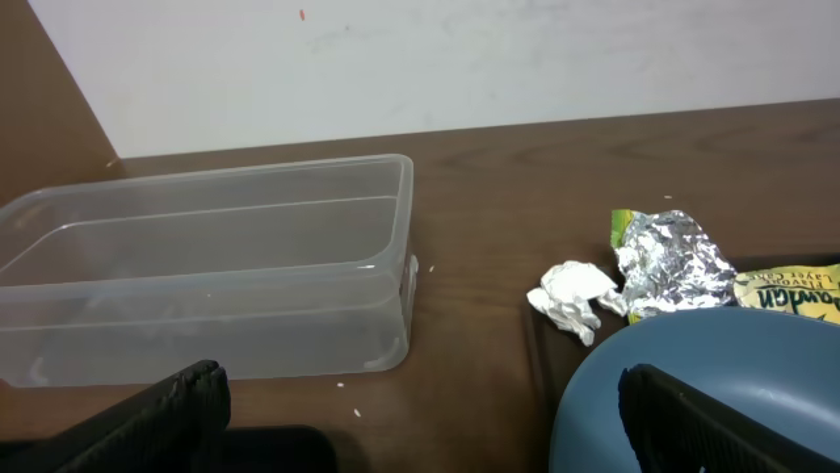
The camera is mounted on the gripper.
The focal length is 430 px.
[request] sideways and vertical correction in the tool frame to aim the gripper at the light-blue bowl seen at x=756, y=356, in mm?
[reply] Right 175mm; down 81mm
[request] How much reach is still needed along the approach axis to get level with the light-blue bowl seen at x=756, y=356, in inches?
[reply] Approximately 4.0in
